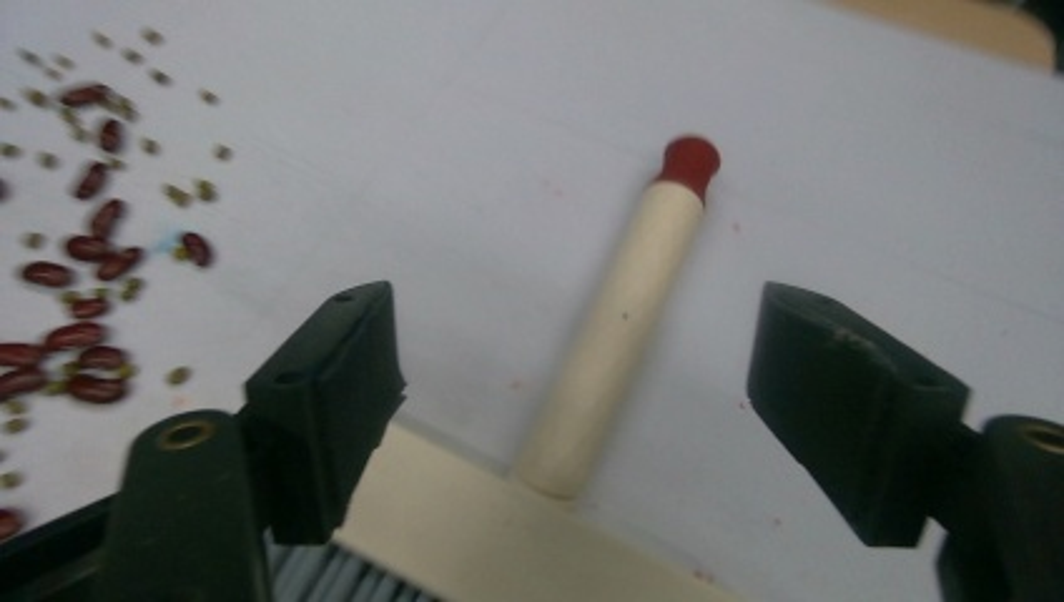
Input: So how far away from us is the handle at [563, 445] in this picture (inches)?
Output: about 6.4 inches
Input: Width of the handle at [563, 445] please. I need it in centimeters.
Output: about 2.2 centimeters
